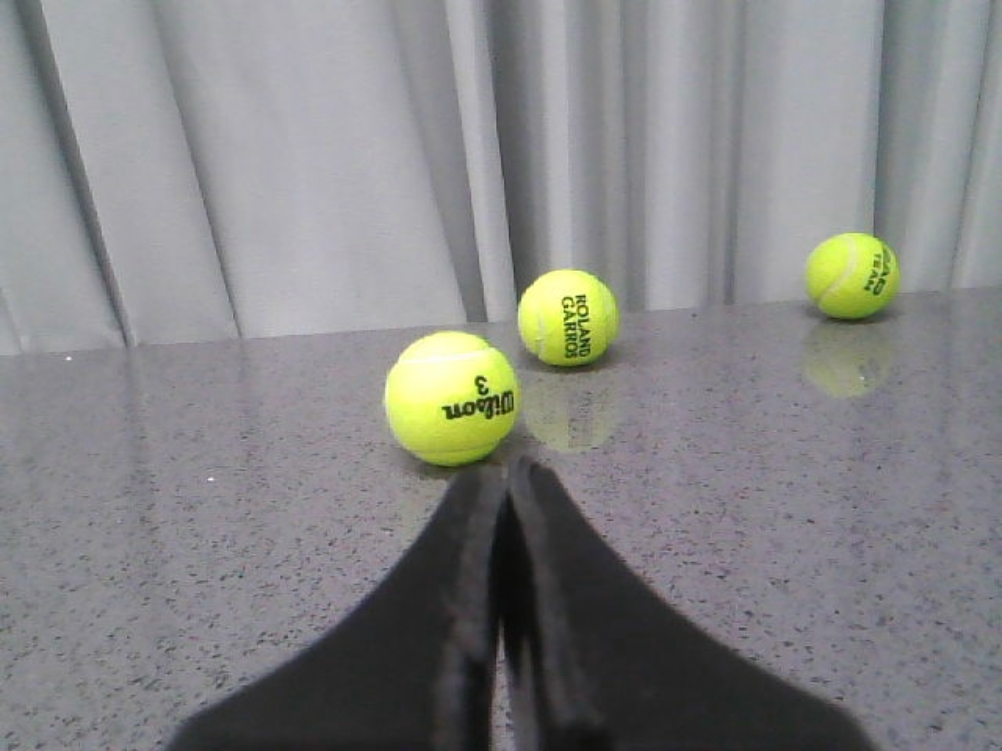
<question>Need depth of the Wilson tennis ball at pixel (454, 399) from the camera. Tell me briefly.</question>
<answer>Its depth is about 362 millimetres.</answer>
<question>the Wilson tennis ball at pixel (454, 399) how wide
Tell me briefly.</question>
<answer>Around 67 millimetres, I'd say.</answer>
